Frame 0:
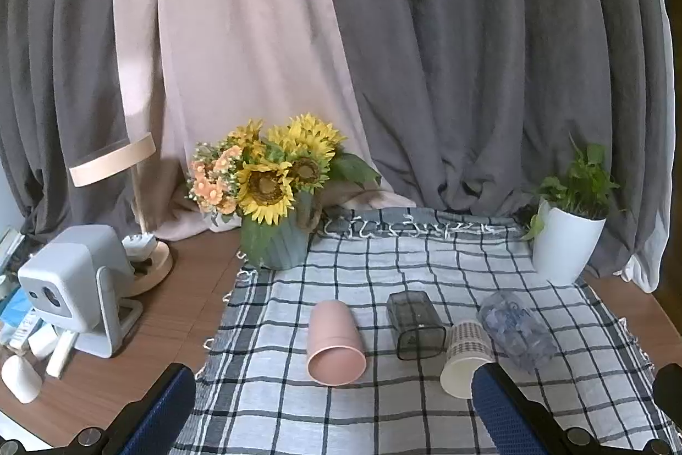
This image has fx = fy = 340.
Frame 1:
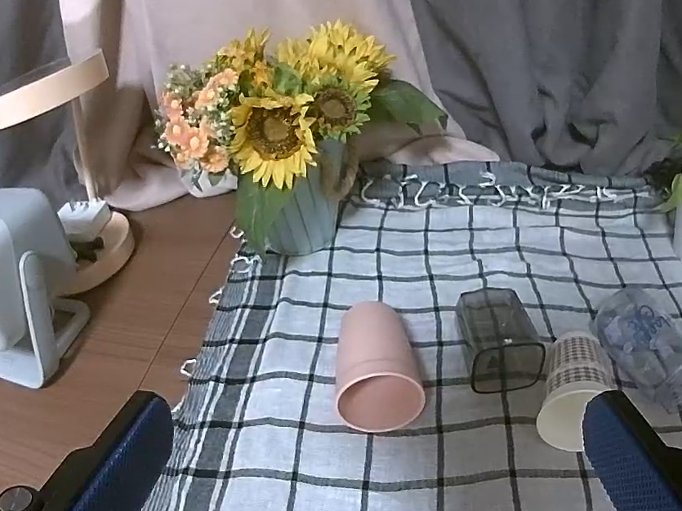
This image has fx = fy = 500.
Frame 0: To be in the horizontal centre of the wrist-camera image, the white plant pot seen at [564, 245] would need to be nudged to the left.
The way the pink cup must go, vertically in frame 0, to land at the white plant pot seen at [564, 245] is up.
